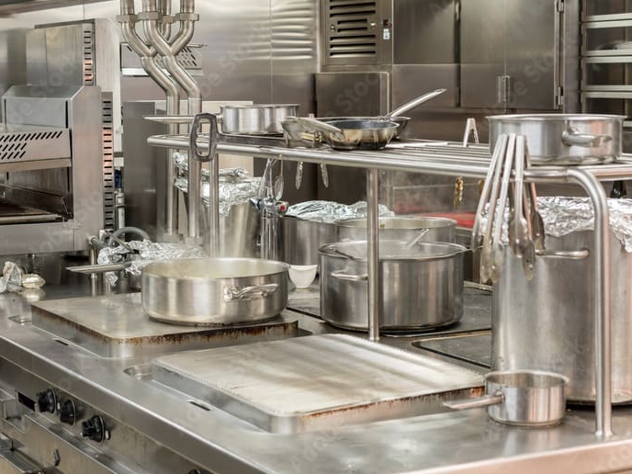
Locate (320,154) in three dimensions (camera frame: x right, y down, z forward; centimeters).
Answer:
(1, -16, 222)

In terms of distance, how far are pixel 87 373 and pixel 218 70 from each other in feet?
11.4

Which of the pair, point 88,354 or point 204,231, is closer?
point 88,354

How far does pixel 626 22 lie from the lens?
4.91 m

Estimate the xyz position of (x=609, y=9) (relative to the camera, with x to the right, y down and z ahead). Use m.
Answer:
(1.32, -1.02, 5.06)

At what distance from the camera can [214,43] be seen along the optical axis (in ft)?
18.5

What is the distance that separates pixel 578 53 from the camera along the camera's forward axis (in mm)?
5192

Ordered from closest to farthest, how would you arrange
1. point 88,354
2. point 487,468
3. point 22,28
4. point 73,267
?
point 487,468
point 88,354
point 73,267
point 22,28

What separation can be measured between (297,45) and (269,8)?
244mm

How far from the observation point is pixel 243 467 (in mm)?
1731

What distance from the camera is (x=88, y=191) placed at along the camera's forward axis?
3.84 metres

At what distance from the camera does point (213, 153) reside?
2.65m

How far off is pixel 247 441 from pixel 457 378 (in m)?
0.48

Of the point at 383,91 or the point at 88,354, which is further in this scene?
the point at 383,91

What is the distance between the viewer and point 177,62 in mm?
3251

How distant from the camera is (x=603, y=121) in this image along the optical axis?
5.94 feet

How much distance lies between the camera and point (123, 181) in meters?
4.27

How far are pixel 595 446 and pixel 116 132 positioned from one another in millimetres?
2771

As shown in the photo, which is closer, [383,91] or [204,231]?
[204,231]

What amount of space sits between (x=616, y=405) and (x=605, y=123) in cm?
50

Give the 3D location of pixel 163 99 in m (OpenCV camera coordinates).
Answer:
(-0.74, -0.66, 5.33)

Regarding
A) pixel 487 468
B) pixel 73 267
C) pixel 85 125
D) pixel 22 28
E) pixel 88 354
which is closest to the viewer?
pixel 487 468

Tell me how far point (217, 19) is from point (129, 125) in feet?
4.99
